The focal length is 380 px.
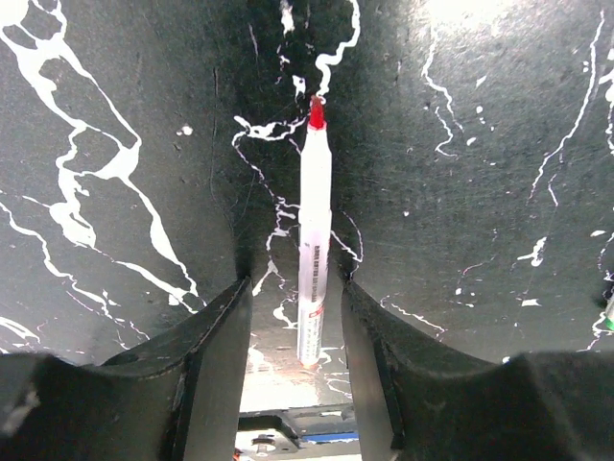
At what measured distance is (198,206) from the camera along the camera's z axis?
0.387 feet

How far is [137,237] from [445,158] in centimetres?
10.2

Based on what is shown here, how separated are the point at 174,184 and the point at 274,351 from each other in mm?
110

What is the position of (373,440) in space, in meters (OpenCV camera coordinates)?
(0.015, 0.043, 0.078)

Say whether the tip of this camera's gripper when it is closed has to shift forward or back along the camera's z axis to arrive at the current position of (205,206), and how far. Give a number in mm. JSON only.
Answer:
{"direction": "back", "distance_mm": 31}

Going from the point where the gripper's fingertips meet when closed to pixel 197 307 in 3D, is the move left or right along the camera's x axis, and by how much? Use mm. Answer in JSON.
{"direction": "left", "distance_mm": 42}

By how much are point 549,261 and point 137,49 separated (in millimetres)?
148

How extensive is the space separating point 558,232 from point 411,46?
0.285 ft

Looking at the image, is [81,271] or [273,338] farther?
[273,338]

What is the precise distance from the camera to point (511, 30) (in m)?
0.080

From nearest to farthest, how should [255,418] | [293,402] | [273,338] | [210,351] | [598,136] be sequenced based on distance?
[210,351] → [598,136] → [273,338] → [293,402] → [255,418]

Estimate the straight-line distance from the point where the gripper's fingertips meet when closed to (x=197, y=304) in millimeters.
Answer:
44

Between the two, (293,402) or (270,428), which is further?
(270,428)

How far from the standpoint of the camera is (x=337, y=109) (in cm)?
9.4

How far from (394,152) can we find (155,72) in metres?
0.063

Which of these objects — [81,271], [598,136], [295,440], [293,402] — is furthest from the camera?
[295,440]

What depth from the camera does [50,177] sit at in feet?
0.359

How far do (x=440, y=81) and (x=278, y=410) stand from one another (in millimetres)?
244

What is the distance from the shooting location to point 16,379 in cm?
3.2

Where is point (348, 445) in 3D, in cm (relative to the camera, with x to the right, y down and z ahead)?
(4.1, 18.0, 31.7)

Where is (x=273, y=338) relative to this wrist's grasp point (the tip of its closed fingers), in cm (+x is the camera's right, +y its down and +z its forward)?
(-1.1, 3.1, 3.0)

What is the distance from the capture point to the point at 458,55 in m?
0.084

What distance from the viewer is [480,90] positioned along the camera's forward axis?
9.0cm

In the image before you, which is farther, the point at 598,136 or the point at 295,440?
the point at 295,440

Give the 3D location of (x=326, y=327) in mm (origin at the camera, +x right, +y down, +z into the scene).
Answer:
(12, 44, 173)

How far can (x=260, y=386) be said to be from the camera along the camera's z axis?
0.223 meters

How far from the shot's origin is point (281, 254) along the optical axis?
0.442 feet
